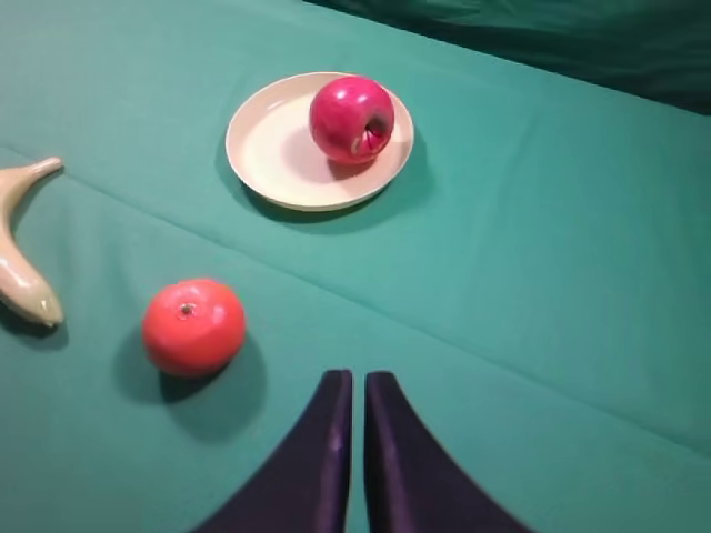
Input: Let's figure out how wide the apple is.
Output: About 0.079 m across.
